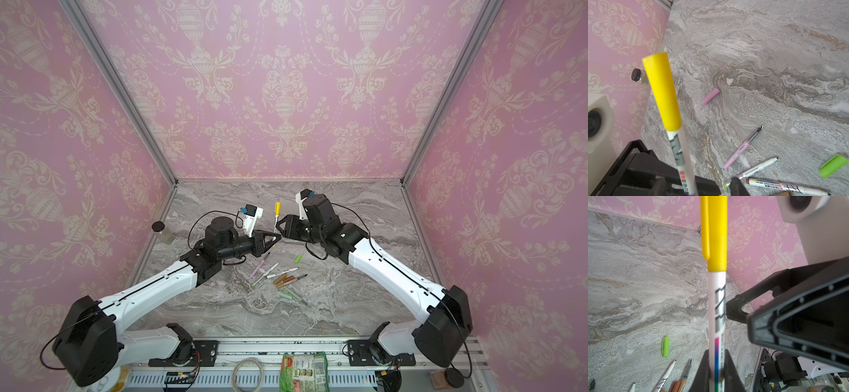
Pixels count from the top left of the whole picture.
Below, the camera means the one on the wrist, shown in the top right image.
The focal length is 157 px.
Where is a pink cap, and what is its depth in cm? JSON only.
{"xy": [710, 96], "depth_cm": 42.2}
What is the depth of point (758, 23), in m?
0.380
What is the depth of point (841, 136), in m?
0.241
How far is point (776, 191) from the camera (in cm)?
28.4
